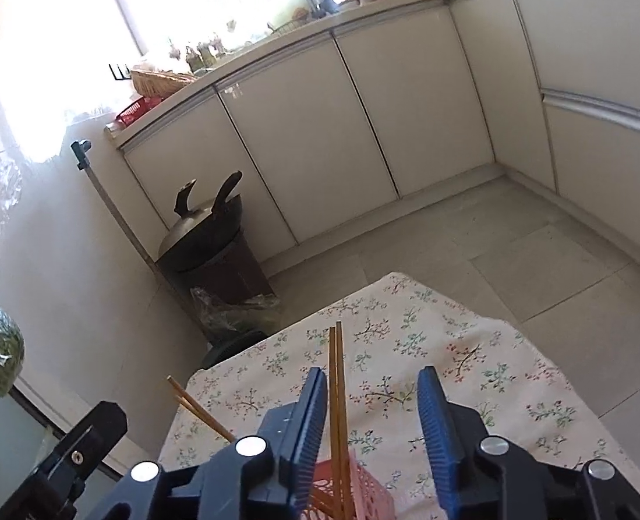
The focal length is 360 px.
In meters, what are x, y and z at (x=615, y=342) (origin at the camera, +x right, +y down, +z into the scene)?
(0.587, 0.156, 0.524)

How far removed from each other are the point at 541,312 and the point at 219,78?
3.657 ft

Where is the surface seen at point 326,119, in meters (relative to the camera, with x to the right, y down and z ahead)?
(0.010, -0.455, 1.105)

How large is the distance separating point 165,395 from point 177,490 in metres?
0.900

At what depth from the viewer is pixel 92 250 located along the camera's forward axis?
0.800m

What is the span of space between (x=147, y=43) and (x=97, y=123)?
764 millimetres

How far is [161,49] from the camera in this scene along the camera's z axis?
1.421 metres

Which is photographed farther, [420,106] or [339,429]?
[420,106]

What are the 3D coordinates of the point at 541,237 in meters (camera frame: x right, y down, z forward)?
(0.626, -0.075, 0.886)

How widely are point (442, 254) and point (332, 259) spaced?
420mm

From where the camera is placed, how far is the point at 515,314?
2.383 feet

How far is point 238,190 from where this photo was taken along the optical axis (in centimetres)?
119.4

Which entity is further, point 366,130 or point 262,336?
point 366,130

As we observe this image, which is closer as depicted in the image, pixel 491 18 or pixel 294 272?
pixel 491 18

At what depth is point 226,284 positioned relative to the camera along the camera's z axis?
1.064 meters

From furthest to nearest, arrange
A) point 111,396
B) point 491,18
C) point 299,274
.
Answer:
point 299,274
point 491,18
point 111,396

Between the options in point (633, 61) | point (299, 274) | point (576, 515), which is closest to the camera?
point (576, 515)

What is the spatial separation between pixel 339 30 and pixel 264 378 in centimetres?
101.0

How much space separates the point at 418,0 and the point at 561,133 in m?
0.625

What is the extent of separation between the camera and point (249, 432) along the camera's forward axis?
455 mm

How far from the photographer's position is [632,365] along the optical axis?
46.5 centimetres

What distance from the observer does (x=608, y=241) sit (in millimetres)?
731

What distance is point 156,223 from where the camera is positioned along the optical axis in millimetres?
1175
